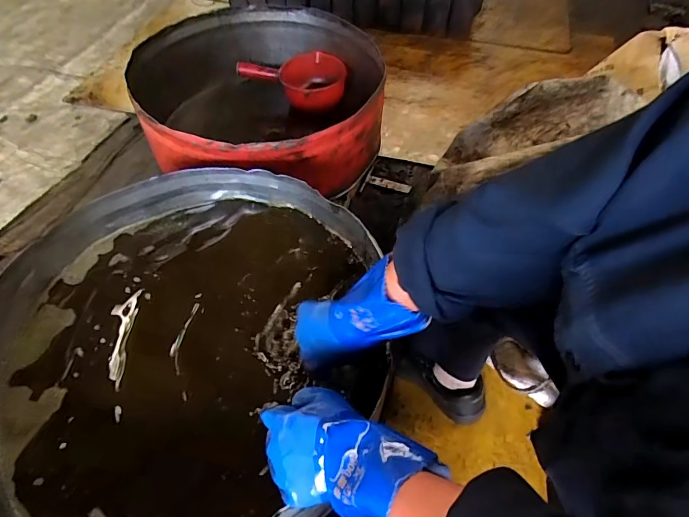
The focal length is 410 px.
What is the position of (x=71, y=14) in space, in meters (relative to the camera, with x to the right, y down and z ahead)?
(-1.131, -1.010, 1.682)

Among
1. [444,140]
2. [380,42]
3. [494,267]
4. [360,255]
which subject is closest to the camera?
[494,267]

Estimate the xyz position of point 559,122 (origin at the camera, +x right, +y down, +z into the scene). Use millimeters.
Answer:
(424, -267, 800)

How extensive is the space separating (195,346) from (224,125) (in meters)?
0.784

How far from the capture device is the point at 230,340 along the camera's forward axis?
23.85 inches

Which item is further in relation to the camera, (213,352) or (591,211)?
(213,352)

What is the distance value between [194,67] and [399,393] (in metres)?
0.950

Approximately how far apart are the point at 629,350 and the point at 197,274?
0.602 meters

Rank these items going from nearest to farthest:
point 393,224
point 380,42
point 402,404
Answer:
1. point 402,404
2. point 393,224
3. point 380,42

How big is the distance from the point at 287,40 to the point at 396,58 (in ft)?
1.662

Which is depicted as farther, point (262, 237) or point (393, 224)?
point (393, 224)

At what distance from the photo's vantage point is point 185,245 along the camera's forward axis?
712mm

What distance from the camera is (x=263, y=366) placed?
57.8 centimetres

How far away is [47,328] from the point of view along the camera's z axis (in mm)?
612

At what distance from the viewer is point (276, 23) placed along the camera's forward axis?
1.070m

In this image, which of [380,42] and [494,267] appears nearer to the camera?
[494,267]

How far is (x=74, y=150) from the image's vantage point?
1230 millimetres

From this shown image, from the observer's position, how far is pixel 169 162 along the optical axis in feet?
2.722

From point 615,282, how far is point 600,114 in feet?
2.047

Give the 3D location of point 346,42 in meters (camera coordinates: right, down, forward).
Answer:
(0.006, -0.558, 1.045)

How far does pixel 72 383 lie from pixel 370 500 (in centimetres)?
45.6

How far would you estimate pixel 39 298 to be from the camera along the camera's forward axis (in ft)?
2.112

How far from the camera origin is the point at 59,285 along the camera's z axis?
2.139 feet
